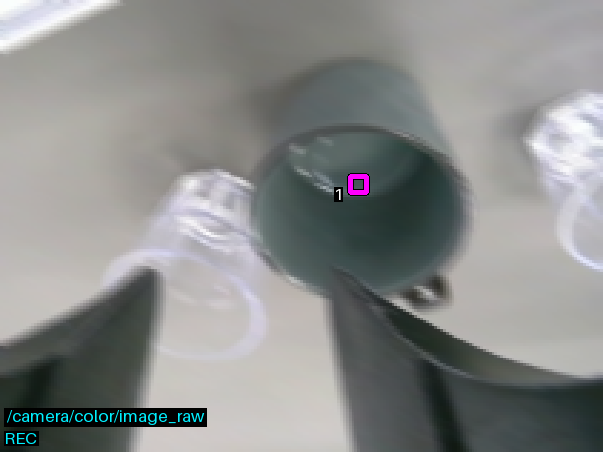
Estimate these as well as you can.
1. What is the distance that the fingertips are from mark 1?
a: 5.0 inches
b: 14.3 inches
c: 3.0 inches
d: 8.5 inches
a
